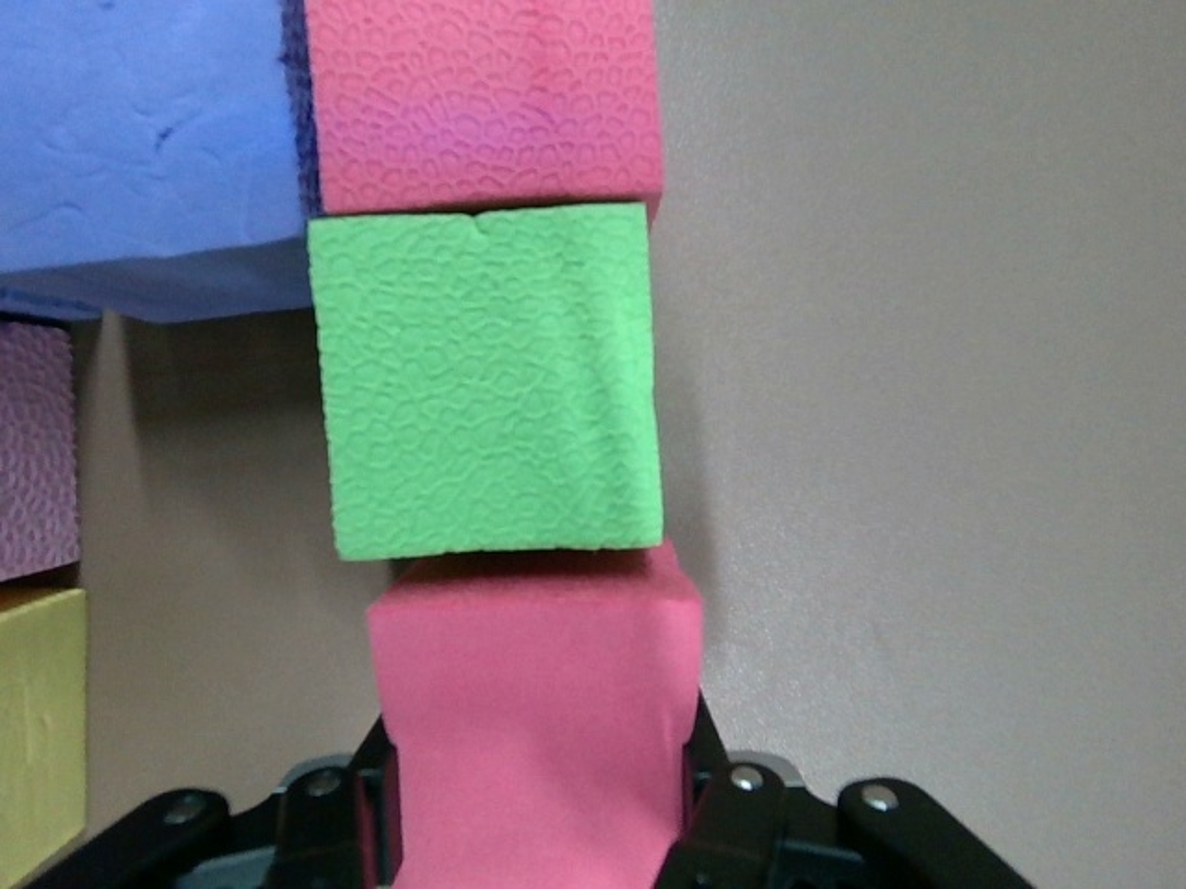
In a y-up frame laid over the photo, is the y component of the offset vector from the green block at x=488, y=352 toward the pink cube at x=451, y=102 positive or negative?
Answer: Positive.
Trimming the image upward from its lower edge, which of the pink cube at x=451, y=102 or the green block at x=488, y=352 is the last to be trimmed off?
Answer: The pink cube.
